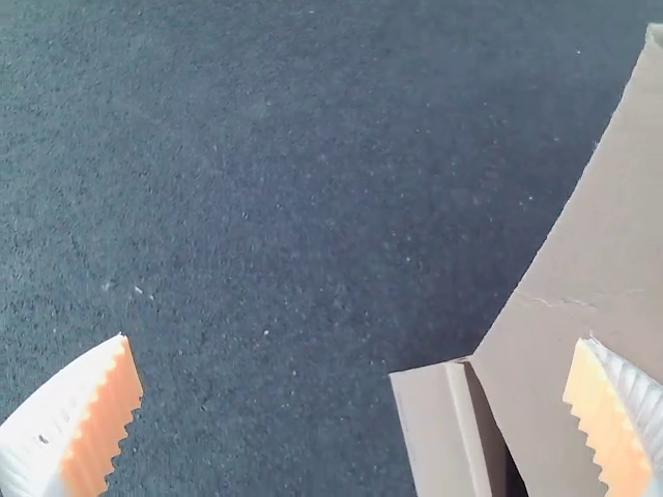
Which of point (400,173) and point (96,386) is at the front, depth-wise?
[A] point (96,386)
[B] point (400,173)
A
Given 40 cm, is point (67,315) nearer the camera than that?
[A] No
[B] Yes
B
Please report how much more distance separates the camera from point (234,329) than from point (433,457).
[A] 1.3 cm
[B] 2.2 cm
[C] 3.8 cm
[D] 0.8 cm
C
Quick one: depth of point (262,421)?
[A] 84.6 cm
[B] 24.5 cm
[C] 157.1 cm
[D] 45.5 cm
B
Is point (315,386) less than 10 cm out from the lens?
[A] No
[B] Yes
A
